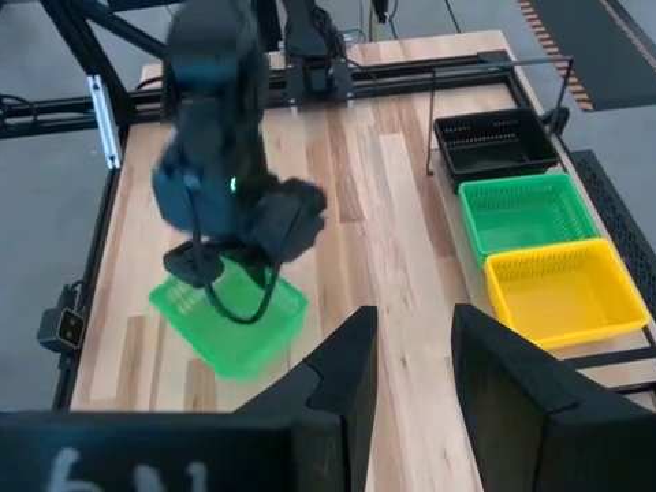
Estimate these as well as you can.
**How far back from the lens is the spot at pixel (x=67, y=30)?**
0.712 m

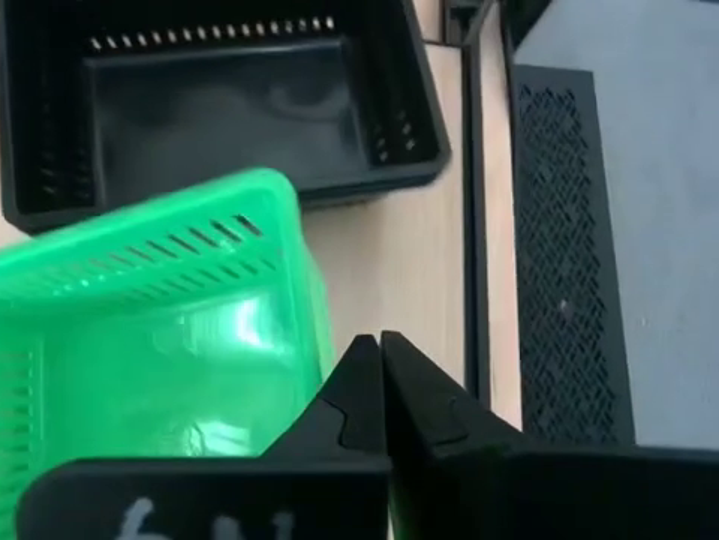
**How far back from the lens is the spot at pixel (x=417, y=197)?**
0.255 m

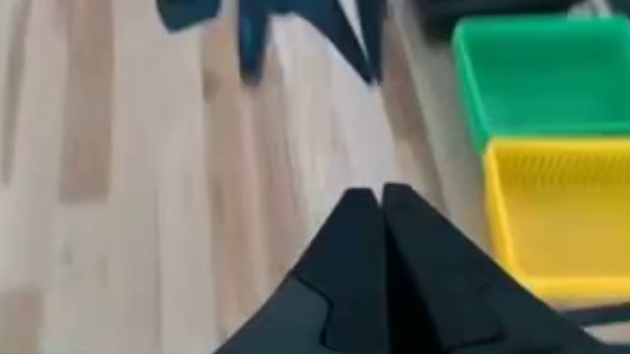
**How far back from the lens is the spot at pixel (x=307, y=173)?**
0.649 m

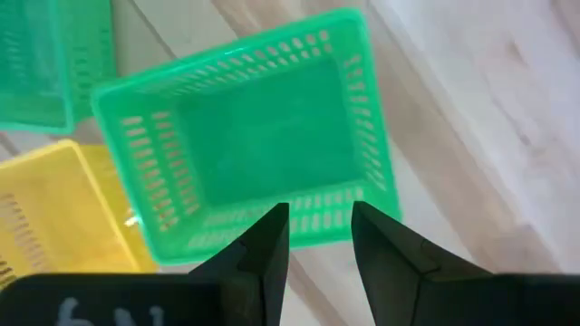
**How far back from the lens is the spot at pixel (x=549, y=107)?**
0.176 m

